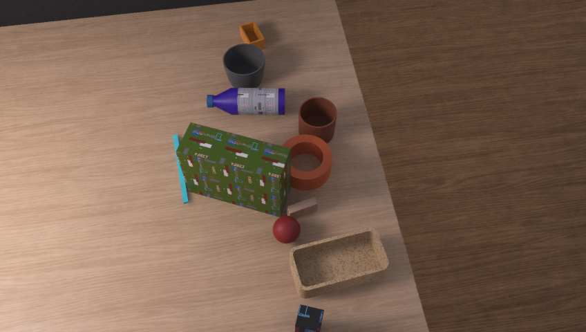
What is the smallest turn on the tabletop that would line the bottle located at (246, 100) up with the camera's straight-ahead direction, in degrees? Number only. 90
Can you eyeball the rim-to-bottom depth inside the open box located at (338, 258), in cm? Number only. 4.4
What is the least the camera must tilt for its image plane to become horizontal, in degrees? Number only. 31
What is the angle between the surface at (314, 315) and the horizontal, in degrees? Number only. 0
